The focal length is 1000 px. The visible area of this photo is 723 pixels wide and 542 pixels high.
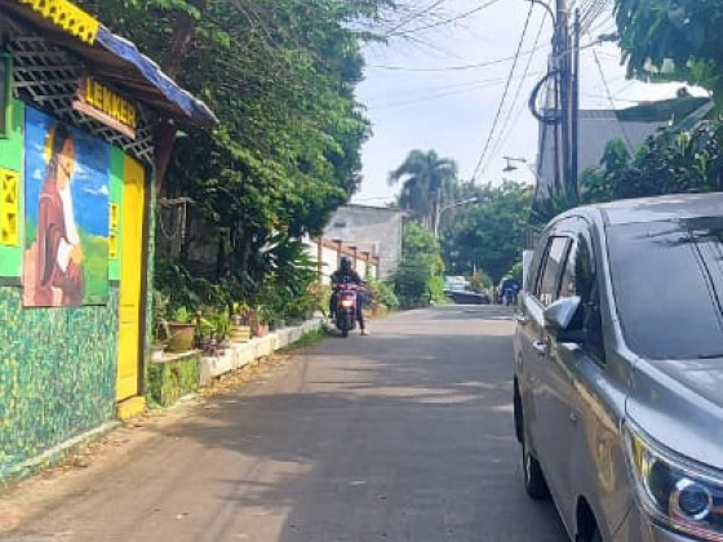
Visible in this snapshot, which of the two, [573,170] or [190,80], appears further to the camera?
[573,170]

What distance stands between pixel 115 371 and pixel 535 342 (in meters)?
4.82

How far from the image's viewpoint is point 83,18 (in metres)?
6.05

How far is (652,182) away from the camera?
16108 mm

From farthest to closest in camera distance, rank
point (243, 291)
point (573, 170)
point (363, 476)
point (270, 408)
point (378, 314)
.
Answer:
point (378, 314) > point (573, 170) > point (243, 291) > point (270, 408) > point (363, 476)

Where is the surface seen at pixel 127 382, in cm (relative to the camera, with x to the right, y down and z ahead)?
(-202, 101, 926)

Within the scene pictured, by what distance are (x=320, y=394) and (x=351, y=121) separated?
5690 millimetres

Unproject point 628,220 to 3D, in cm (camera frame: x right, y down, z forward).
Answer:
(113, -21, 409)

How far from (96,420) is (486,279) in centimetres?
5021

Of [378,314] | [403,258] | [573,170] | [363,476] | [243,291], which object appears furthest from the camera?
[403,258]

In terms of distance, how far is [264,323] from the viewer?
15859mm

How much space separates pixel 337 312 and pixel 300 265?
10.3 feet

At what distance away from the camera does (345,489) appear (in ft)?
21.0

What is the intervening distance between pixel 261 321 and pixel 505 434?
7808 millimetres

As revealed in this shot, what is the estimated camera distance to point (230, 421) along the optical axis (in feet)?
30.6

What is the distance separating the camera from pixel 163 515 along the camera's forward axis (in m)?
5.89

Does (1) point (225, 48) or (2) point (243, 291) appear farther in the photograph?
(2) point (243, 291)

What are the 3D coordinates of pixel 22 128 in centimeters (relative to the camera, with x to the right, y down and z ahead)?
(-207, -88, 667)

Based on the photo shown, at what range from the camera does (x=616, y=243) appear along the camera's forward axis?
3.87m

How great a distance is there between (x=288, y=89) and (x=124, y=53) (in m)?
5.05

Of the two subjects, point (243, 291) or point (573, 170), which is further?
point (573, 170)

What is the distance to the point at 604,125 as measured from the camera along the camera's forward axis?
36.3 m

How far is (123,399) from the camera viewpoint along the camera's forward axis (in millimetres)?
9135
